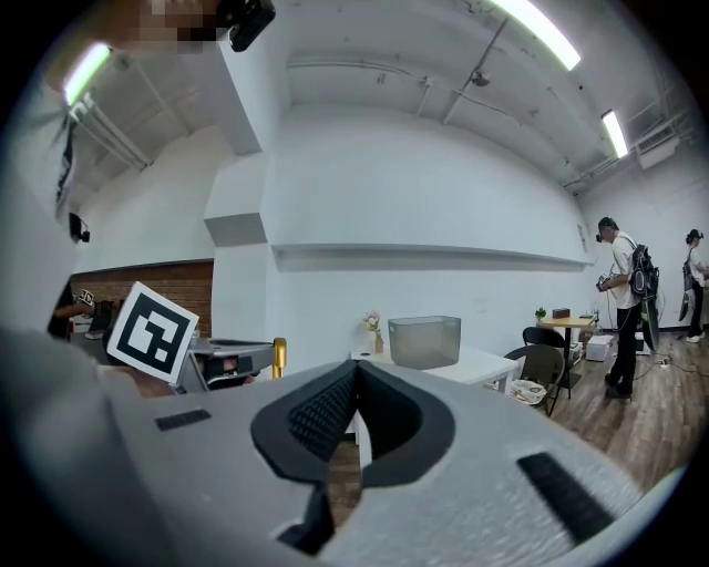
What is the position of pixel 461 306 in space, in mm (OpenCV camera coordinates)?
(880, 224, 1256)

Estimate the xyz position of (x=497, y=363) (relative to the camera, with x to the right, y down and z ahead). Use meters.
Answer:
(0.717, 0.428, 0.641)

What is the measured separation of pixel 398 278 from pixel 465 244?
61.3cm

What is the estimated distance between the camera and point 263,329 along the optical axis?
0.898 meters

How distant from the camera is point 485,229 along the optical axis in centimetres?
121.4

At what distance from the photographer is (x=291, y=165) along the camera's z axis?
1106mm

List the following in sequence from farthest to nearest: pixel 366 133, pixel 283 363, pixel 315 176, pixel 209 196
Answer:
pixel 366 133 → pixel 315 176 → pixel 209 196 → pixel 283 363

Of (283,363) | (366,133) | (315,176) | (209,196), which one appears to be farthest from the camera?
(366,133)

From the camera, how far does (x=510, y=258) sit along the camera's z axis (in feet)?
4.602

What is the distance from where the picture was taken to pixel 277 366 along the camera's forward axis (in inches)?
7.55

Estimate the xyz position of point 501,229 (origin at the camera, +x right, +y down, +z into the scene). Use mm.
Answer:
(1363, -467, 1245)

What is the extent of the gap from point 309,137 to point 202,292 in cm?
157.2

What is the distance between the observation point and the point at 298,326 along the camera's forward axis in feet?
3.610

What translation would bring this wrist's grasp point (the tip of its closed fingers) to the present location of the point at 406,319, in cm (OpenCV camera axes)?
(32.0, 19.9, 90.4)

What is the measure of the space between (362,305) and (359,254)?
1.219ft

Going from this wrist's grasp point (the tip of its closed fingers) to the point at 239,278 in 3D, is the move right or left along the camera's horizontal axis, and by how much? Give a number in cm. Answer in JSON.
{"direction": "left", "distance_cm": 72.1}

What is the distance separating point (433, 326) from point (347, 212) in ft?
2.888

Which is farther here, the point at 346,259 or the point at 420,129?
the point at 420,129

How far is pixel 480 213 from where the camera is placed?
123.6 cm

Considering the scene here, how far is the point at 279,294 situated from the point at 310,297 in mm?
225

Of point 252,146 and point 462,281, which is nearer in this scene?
point 252,146

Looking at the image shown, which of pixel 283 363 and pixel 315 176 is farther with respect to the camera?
pixel 315 176

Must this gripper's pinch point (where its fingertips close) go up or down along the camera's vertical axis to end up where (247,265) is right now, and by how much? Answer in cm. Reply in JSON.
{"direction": "up", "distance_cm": 14.2}

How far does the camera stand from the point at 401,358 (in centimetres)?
76.1

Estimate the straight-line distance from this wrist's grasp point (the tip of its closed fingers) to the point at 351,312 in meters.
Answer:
1.063

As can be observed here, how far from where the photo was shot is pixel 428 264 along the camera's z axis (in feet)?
4.167

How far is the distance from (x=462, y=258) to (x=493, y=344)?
2.878 feet
